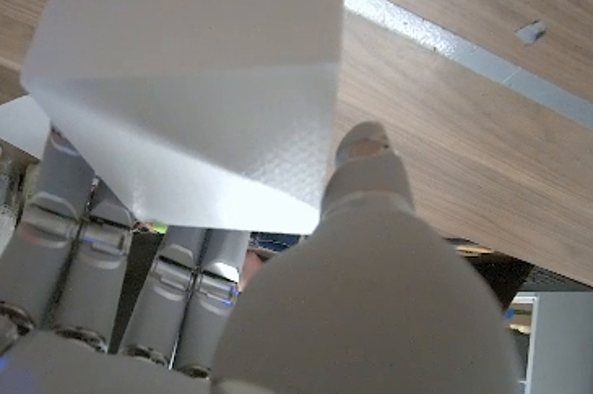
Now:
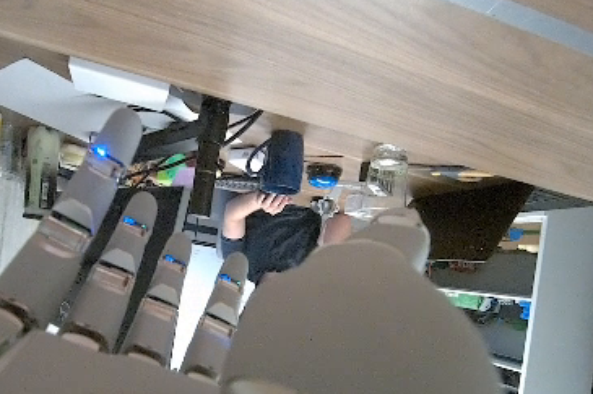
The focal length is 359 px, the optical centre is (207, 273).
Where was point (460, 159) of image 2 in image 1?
[461, 232]
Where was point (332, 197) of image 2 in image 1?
hidden
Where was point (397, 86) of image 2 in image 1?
[403, 151]
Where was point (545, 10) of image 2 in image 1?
[562, 84]
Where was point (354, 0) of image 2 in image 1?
[367, 58]
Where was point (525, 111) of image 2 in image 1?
[533, 187]
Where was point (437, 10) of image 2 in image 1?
[452, 75]
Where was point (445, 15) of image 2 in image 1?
[460, 81]
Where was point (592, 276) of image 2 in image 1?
[585, 362]
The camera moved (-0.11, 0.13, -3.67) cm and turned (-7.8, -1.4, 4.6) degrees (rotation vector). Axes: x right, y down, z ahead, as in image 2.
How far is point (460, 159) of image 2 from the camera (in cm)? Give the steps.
Match in image 1: (461, 232)
Lens distortion: small, but non-square pixels can throw off triangulation
Estimated depth ≈ 58.0 cm
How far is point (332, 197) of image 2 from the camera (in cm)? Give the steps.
Match in image 1: hidden, so can't triangulate
Estimated depth ≈ 104.5 cm
